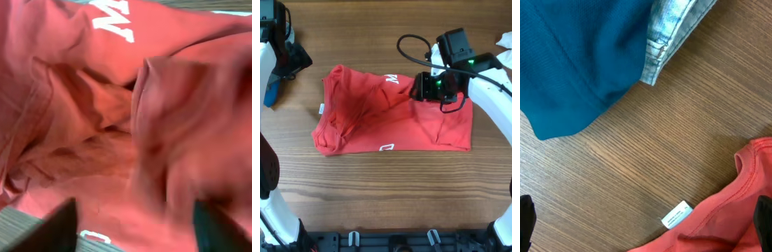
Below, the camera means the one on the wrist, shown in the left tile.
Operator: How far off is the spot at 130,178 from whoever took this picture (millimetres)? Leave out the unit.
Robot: 208
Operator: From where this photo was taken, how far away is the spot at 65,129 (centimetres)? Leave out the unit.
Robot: 20.7
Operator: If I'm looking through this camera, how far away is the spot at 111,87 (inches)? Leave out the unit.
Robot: 7.5
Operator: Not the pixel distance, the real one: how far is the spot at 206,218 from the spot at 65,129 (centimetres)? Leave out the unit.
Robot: 15.5
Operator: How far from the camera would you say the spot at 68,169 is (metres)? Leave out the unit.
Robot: 0.228
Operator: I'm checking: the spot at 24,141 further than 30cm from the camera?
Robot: no
